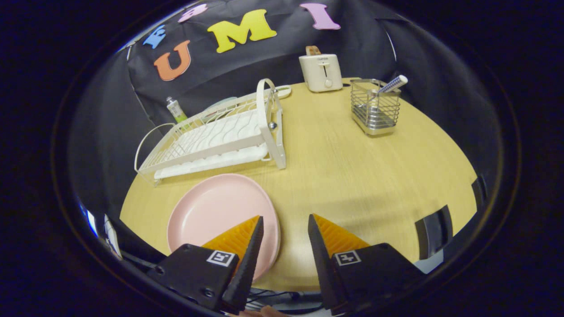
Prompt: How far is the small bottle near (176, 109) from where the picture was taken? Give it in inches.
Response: Roughly 19.3in

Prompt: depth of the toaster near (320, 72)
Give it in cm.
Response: Roughly 37.5cm

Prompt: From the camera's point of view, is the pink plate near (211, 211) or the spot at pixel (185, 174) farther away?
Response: The spot at pixel (185, 174)

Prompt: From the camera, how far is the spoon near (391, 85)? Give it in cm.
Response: Roughly 13.3cm

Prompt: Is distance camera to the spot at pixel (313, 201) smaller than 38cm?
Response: Yes

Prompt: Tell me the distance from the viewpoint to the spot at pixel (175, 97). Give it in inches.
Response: Roughly 26.5in

